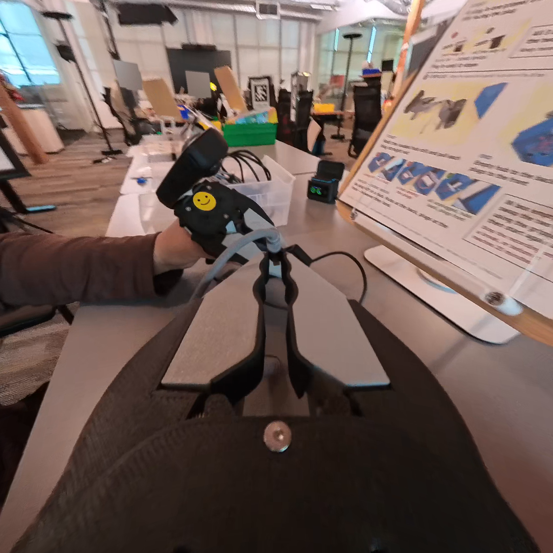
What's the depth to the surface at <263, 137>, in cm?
124
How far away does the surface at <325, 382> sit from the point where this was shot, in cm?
7
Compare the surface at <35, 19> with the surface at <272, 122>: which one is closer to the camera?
surface at <272, 122>
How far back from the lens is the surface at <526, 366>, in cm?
25
